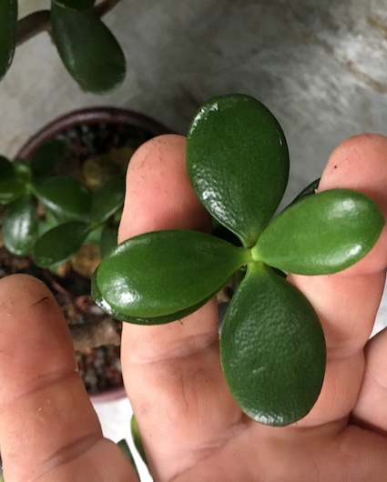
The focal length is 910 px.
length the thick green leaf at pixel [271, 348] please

34 millimeters.

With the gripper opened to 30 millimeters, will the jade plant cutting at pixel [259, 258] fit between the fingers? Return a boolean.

False

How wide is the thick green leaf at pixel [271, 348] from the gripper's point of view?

21 millimeters.

